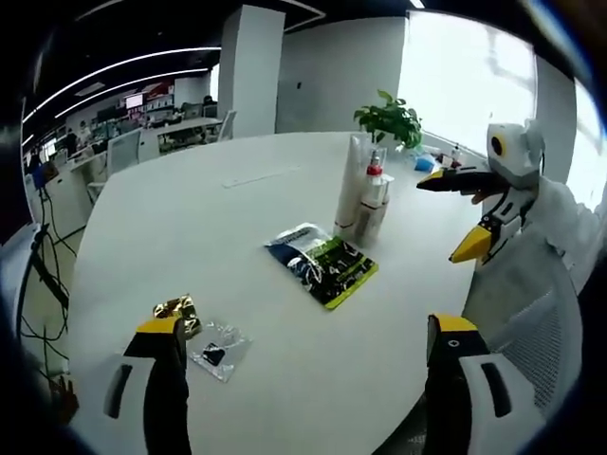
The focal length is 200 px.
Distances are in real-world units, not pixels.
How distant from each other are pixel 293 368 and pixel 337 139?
120.6 centimetres

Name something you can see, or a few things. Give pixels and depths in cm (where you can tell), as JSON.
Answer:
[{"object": "potted plant", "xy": [391, 118], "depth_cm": 84.7}, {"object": "white table", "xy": [190, 218], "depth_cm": 37.2}, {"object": "tall white tube", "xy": [352, 185], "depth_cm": 28.9}, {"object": "small clear packet", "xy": [218, 349]}, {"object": "crumpled gold wrapper", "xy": [176, 308], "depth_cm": 20.9}]

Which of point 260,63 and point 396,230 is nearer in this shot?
point 396,230

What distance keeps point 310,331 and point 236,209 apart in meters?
0.295

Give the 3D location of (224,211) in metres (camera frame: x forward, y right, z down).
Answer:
(0.400, -0.176, -0.035)

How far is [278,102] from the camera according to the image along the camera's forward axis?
127.12 inches

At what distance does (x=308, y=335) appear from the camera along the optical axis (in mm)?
212

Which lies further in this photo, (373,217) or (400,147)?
(400,147)

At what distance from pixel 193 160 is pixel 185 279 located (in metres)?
0.612

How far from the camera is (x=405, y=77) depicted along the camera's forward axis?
174.3 centimetres

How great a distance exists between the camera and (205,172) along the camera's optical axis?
574 millimetres

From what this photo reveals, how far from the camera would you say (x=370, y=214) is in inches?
11.96

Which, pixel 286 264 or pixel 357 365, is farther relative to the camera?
pixel 286 264

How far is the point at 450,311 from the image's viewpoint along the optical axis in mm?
237

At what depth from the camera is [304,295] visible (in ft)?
0.846

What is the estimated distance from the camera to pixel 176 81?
135.61 inches

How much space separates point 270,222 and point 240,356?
256 millimetres

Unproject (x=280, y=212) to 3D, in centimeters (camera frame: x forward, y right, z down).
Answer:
(41.5, -5.7, -3.2)
